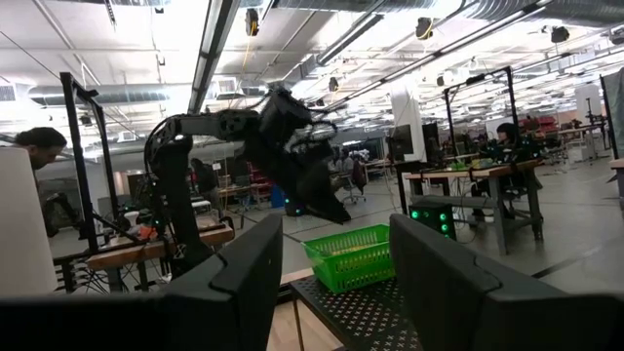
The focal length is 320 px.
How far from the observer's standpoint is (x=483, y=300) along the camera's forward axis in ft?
0.195

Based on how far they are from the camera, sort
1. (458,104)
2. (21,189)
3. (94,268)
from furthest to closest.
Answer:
1. (458,104)
2. (94,268)
3. (21,189)

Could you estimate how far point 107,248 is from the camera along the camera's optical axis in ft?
5.973

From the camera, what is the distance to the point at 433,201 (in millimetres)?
3510

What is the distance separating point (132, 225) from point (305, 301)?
7.099 ft

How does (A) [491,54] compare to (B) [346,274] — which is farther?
(A) [491,54]

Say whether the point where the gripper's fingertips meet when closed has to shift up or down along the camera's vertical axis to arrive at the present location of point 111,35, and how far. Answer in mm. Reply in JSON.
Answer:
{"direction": "up", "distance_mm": 1579}

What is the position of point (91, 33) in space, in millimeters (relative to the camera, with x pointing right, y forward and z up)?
(-2422, 3473, 1547)

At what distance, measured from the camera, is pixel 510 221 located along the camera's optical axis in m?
3.198

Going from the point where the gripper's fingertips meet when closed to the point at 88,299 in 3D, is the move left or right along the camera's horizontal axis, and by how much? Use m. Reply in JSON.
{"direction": "left", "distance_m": 0.035}

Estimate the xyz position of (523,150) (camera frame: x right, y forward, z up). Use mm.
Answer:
(2187, 3242, 238)

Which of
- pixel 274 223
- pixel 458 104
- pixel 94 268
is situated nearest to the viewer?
pixel 274 223

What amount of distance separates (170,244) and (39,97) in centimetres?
425.0

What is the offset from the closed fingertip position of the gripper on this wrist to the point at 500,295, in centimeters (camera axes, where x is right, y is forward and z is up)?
(2.4, -5.2, -0.4)

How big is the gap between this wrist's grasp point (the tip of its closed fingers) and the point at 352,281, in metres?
0.347

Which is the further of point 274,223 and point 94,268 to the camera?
point 94,268

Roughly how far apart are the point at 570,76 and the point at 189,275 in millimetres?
6463

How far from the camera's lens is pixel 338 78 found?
561.9 cm

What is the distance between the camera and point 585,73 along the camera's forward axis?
4817 millimetres

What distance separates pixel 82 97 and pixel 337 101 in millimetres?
4215

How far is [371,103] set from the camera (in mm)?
5604

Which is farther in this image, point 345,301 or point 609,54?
point 609,54

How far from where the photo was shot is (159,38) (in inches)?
147.36

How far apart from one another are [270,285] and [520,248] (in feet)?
11.878

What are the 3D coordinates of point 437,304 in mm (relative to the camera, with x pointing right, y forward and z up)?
(30, 76, -31)

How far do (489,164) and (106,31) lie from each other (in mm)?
4356

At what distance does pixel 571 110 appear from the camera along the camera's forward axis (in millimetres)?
4875
